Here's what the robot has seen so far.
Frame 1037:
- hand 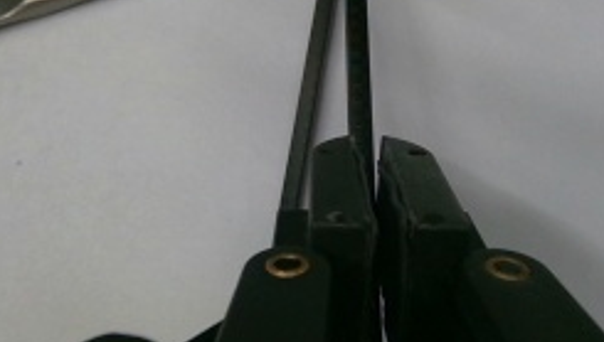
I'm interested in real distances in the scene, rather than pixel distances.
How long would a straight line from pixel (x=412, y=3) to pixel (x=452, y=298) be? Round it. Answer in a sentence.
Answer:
That's roughly 11 cm.
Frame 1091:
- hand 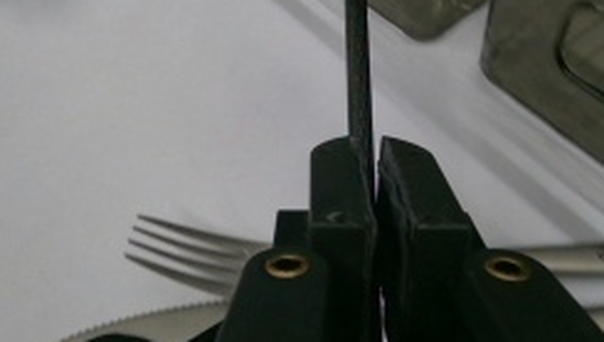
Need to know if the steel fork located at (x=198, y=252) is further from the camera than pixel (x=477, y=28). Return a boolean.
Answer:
False
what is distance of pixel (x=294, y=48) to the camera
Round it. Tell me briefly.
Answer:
Estimated at 25 cm.
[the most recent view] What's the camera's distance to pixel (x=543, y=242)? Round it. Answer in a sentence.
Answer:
The depth is 18 cm.
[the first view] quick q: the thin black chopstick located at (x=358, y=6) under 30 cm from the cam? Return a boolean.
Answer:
True
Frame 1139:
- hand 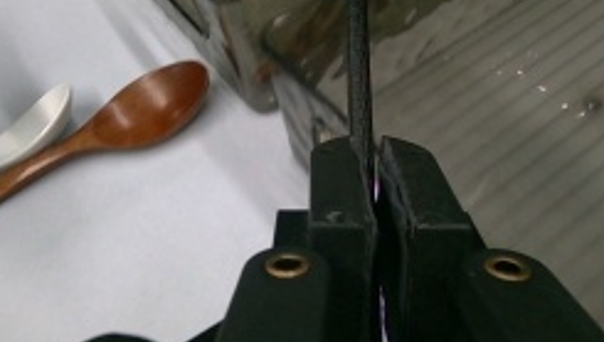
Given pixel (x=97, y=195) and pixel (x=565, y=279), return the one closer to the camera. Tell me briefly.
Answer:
Looks like pixel (x=565, y=279).
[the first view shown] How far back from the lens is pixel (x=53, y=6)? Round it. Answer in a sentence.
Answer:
I'd estimate 17 cm.
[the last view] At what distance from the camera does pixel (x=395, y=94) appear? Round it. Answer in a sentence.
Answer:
I'd say 27 cm.
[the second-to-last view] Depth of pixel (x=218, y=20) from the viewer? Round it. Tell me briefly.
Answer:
Roughly 27 cm from the viewpoint.
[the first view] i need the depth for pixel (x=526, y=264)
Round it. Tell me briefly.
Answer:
Estimated at 7 cm.
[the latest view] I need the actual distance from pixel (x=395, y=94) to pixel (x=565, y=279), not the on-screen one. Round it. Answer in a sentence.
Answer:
It comes to 12 cm.
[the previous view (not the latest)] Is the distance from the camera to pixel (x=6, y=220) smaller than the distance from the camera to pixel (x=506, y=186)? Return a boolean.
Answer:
False
